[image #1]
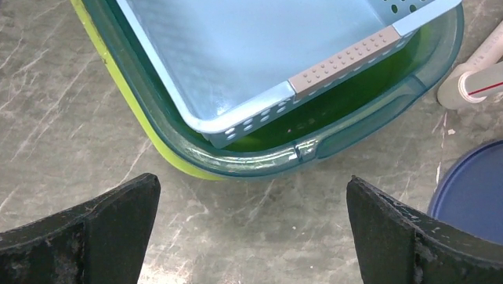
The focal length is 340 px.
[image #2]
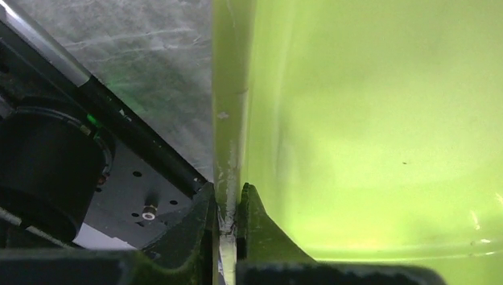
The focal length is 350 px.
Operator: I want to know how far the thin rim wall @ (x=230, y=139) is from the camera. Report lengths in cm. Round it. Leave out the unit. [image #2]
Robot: 12
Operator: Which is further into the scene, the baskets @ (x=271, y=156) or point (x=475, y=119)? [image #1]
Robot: point (x=475, y=119)
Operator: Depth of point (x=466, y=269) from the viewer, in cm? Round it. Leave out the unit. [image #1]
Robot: 6
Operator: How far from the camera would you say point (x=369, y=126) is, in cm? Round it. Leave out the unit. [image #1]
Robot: 23
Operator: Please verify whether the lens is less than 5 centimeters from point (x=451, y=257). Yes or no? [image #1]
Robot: No.
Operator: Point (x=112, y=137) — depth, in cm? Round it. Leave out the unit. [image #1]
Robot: 36
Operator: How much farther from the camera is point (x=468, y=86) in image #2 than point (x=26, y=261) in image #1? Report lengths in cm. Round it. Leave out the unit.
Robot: 13
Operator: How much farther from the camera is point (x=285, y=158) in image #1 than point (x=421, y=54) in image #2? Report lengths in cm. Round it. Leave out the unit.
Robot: 4
